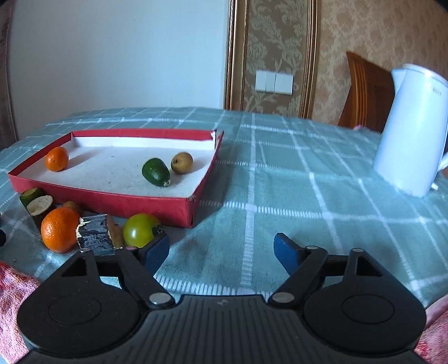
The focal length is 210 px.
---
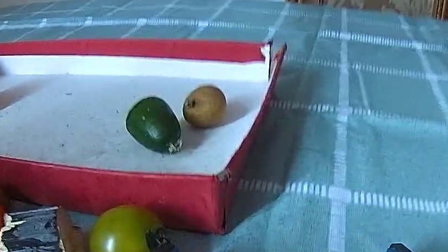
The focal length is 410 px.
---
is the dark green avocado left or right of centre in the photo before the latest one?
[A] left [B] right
[A]
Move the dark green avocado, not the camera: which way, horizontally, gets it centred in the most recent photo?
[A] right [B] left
[A]
